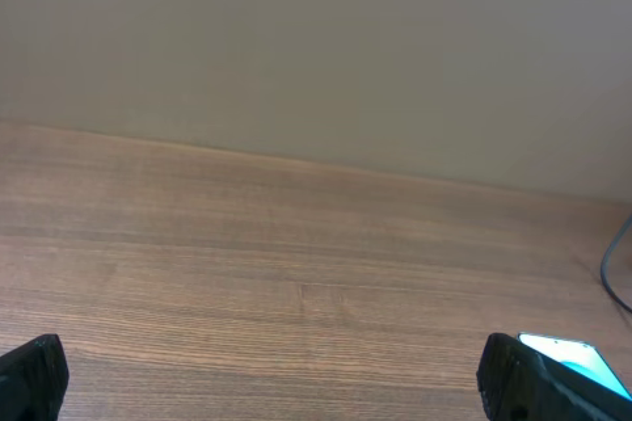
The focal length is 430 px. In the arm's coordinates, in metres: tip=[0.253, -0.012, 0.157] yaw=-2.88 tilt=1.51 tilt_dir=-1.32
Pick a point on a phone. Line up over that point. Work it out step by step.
Phone: pixel (577, 354)
Spot straight below the gripper: below the image
Offset right in the image: about 0.287 m
Offset up in the image: about 0.182 m
Image right, in the arm's axes = (cos(yaw), sin(yaw)) = (cos(-2.88), sin(-2.88)) = (-0.966, -0.259)
Image up, in the arm's axes = (-sin(yaw), cos(yaw)) = (0.259, -0.966)
Move = offset right * image right + offset up * image up = 0.287 * (-0.966, -0.259) + 0.182 * (0.259, -0.966) = (-0.230, -0.250) m
New position = tip + move = (0.253, -0.012) + (-0.230, -0.250) = (0.023, -0.262) m
Length of the move = sqrt((-0.230)^2 + (-0.250)^2) = 0.340 m
Lined up already (within 0.02 m)? 0.340 >= 0.02, so no
